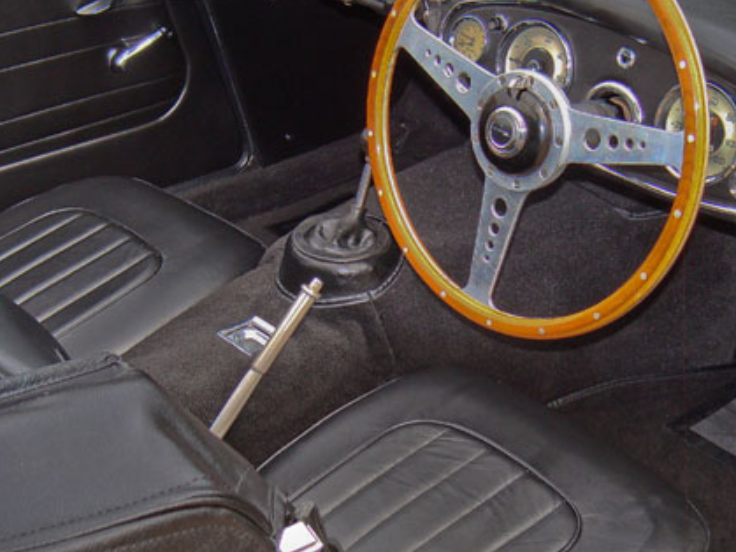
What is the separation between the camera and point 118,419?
2.01 ft

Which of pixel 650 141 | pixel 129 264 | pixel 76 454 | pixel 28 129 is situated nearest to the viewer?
pixel 76 454

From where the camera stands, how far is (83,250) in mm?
1963

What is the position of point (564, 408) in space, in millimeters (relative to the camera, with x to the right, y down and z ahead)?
(402, 271, 2073)

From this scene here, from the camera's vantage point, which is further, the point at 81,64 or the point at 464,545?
the point at 81,64

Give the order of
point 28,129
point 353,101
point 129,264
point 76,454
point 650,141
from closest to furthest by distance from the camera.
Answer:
point 76,454 → point 650,141 → point 129,264 → point 28,129 → point 353,101

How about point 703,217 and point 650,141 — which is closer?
point 650,141

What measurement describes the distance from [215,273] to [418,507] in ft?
2.36

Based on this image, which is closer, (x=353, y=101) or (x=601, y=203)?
(x=601, y=203)

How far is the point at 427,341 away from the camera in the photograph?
187 cm

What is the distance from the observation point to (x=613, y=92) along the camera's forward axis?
1.41 meters

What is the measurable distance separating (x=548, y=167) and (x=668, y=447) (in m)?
0.92

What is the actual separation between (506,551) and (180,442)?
81 centimetres

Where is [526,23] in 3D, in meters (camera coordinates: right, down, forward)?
(0.23, -0.37, 1.50)

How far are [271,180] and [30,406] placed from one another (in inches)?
81.7

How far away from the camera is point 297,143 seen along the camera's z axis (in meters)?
2.71

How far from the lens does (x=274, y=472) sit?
1.48 m

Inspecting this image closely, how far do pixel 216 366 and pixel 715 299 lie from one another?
3.48 ft

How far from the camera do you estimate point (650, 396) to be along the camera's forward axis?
6.95ft

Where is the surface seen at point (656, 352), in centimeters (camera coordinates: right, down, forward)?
(60, 16, 212)

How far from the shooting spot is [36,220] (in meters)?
2.05

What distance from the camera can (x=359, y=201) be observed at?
179 centimetres

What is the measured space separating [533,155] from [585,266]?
759 mm
